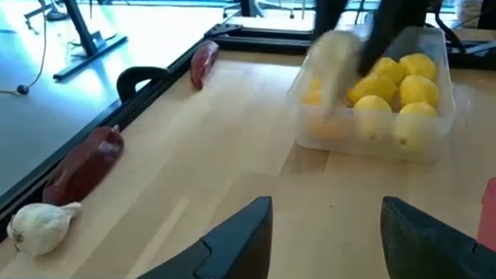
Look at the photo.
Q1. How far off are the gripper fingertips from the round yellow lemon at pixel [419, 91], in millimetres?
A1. Distance is 382 millimetres.

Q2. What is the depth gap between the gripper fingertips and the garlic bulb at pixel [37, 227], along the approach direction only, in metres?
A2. The garlic bulb at pixel [37, 227]: 0.175 metres.

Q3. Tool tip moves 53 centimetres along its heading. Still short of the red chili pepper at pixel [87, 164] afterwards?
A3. no

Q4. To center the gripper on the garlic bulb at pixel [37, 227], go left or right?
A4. Left for the garlic bulb at pixel [37, 227].

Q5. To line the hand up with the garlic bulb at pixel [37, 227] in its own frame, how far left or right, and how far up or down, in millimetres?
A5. To center the garlic bulb at pixel [37, 227] on the tool axis, the gripper moves 244 millimetres left and 117 millimetres down.

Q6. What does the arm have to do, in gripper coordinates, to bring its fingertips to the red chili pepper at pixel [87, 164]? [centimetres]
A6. The gripper should go 24.8 centimetres left, 9.5 centimetres down and 26.9 centimetres forward.

